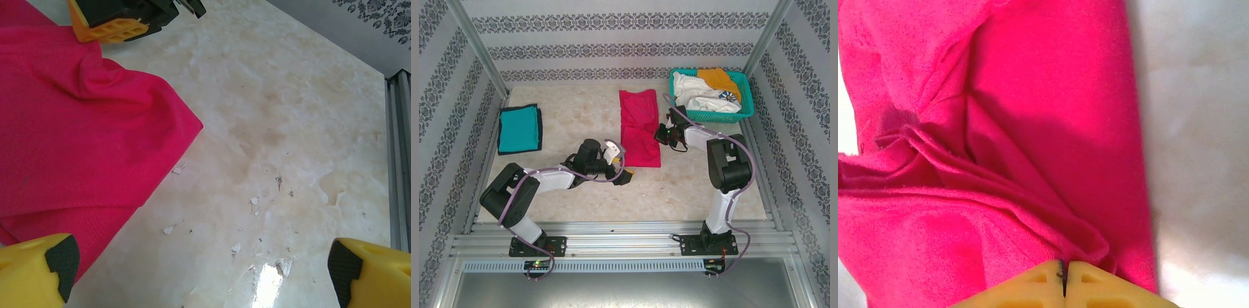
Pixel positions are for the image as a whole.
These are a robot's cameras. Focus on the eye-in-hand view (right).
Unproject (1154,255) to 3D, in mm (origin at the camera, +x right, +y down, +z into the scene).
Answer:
(38, 35, 107)

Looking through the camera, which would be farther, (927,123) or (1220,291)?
(927,123)

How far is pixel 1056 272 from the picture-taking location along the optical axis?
8.3cm

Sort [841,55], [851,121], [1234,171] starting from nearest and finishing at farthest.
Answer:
1. [1234,171]
2. [841,55]
3. [851,121]

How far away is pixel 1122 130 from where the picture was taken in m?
0.106

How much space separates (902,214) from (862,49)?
0.093 meters

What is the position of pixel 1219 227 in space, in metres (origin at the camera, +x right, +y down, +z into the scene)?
(0.054, 0.022, 0.094)

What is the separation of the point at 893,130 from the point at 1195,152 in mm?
132

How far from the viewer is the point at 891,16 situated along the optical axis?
14.1cm

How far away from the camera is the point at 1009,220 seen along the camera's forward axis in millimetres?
110

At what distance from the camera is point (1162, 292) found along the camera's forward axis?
10.6 centimetres

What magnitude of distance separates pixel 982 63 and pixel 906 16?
0.039m

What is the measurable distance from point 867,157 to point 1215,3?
0.452ft

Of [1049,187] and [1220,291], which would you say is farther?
[1049,187]

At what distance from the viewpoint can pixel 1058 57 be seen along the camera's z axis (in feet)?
0.377

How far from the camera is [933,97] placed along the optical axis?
13.2 cm

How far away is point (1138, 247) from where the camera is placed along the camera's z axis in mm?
106

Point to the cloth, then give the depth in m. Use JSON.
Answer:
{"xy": [1007, 121], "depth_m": 0.126}
